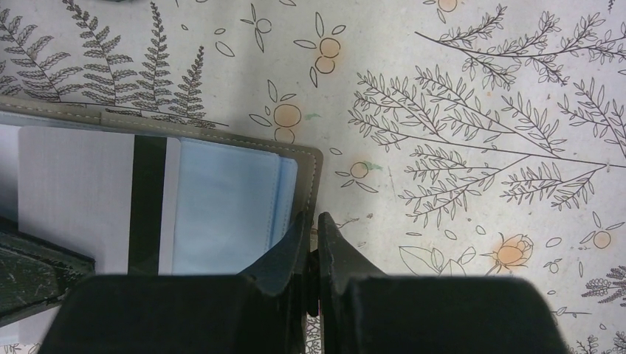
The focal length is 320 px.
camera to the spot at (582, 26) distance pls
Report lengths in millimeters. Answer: 149mm.
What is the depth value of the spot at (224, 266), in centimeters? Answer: 14.8cm.
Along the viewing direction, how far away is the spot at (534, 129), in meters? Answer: 0.155m.
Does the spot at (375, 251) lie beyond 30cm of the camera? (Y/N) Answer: N.
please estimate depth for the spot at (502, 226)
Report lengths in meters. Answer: 0.161m.
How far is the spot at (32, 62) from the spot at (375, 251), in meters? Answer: 0.182m.
